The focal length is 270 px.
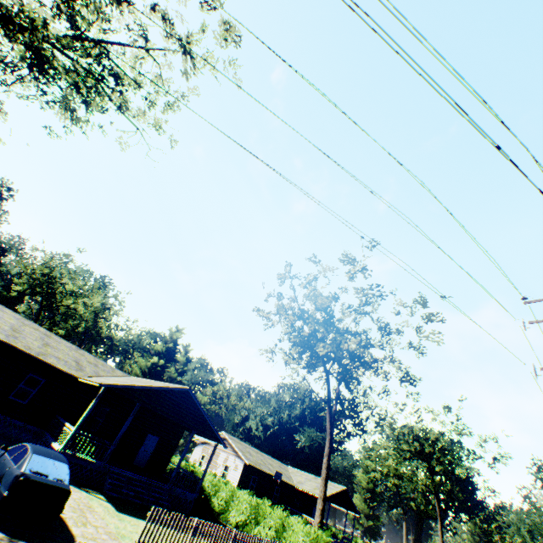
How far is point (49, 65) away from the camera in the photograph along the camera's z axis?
13.3 meters

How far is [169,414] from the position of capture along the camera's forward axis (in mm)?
19062

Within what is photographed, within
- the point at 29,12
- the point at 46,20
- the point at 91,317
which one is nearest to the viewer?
the point at 29,12

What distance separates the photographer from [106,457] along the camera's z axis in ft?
52.4

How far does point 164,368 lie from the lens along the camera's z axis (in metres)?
59.7

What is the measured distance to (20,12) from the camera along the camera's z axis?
10.9 metres

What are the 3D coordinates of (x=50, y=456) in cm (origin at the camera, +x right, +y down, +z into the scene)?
(-768, 641, 944)

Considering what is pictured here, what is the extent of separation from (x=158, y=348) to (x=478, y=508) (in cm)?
10026

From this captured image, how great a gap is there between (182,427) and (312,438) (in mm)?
39093

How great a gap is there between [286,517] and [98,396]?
15.7 m

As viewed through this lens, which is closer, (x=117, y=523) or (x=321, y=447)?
(x=117, y=523)

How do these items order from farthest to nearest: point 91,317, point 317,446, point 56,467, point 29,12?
point 91,317
point 317,446
point 29,12
point 56,467

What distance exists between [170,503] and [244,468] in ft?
50.7

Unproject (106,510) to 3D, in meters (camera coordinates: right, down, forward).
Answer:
(-7.64, 11.06, 12.57)

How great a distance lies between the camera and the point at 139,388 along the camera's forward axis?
17.5 meters

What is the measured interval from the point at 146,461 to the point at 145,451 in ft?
2.57

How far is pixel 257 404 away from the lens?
66375 mm

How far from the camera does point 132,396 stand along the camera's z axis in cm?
1756

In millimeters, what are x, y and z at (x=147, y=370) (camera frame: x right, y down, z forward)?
(-26553, 21116, 58000)

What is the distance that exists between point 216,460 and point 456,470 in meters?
32.3

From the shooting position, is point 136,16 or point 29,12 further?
point 136,16

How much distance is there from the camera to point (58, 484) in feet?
28.3

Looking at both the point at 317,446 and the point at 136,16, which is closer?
the point at 136,16
